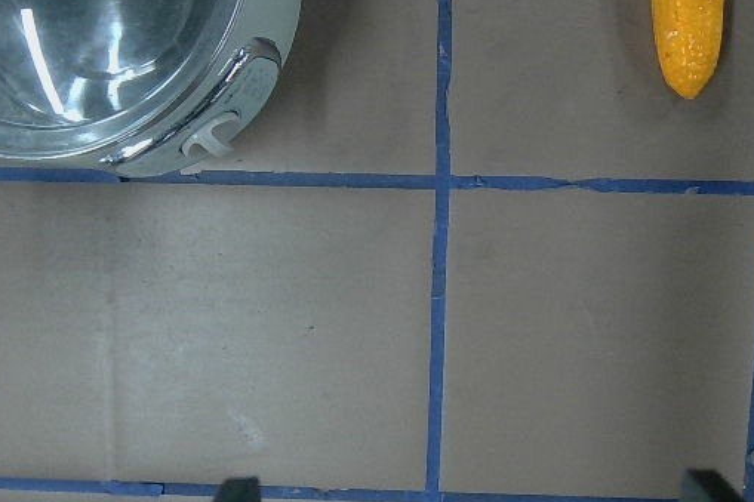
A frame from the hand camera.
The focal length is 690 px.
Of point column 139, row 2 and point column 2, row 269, point column 2, row 269 is lower.
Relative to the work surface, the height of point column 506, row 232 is 0.0 cm.
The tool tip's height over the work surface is 33.9 cm.
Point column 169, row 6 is 5.3 cm above the work surface.
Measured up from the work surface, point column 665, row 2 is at 2.6 cm.
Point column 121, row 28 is 6.4 cm above the work surface.
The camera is 49.2 cm above the work surface.
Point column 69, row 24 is 7.1 cm above the work surface.
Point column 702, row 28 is 3.4 cm above the work surface.
